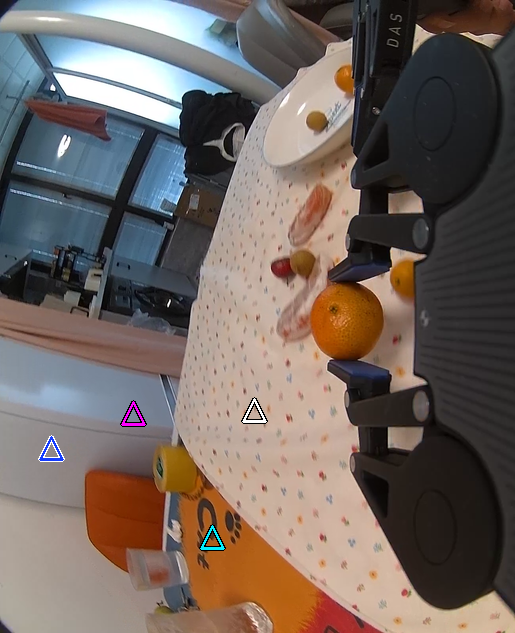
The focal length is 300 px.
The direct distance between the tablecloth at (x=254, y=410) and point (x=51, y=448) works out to 87.0 cm.
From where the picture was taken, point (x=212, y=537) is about 32.9 cm away.
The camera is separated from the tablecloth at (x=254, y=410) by 31.3 cm.
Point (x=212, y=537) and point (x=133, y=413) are 66.6 cm apart.
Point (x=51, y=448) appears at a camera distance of 71.7 cm.
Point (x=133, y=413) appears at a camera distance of 88.6 cm.
